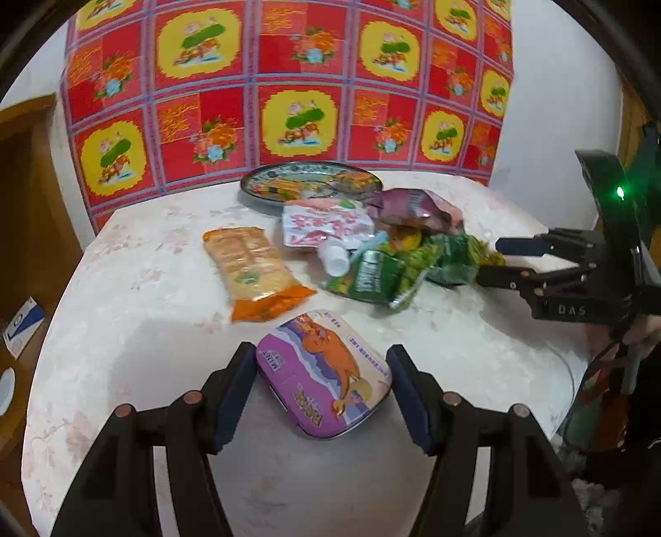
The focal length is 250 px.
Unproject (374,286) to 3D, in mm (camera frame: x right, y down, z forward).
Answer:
(32, 3, 148)

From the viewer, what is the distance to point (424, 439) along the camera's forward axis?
0.210 feet

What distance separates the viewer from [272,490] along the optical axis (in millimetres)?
78

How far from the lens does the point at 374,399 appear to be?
0.093m

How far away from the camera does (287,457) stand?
9.1 centimetres

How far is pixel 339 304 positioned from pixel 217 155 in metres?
0.300

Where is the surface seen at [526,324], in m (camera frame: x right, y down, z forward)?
(0.165, 0.035, 0.149)

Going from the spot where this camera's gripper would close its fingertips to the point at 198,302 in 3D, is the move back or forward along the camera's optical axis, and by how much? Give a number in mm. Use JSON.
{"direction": "forward", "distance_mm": 25}

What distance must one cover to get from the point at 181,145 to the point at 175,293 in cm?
25.4

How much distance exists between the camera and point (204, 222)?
0.784 ft

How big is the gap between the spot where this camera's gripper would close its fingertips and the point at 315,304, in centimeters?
3.6

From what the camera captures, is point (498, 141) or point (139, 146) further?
point (498, 141)

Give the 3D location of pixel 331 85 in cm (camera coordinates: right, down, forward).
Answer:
(1.7, -29.2, 29.5)

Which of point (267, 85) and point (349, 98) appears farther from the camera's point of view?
point (349, 98)

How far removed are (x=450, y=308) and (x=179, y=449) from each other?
0.572 feet

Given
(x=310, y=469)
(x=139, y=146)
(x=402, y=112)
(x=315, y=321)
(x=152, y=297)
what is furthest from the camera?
(x=402, y=112)

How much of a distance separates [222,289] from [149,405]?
9.2 centimetres

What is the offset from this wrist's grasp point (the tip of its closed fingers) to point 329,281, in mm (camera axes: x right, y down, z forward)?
(7, -34, 35)

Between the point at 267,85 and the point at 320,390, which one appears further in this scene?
the point at 267,85

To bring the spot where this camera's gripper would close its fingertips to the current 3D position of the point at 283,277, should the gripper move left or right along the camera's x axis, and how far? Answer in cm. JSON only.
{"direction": "left", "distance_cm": 2.1}

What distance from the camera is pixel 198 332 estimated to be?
138 millimetres

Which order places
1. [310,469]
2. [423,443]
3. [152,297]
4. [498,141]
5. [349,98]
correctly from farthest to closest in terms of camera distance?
[498,141]
[349,98]
[152,297]
[310,469]
[423,443]

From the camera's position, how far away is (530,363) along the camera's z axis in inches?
4.85

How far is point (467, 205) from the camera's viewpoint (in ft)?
1.022

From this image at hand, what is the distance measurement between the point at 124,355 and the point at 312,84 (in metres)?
0.390

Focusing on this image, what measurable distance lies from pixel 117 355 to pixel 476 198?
0.476 meters

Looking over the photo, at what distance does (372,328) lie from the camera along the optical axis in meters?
0.147
